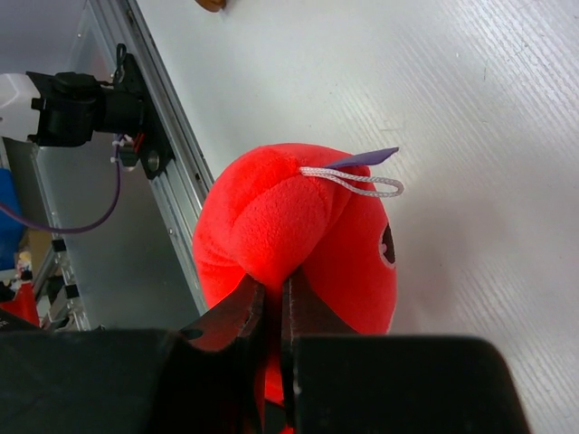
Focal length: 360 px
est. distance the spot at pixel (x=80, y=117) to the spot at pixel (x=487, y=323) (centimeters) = 49
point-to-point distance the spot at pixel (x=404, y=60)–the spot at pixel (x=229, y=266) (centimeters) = 22
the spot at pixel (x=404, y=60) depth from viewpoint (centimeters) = 27
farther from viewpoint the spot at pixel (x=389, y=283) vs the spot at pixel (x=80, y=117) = spot at pixel (x=80, y=117)
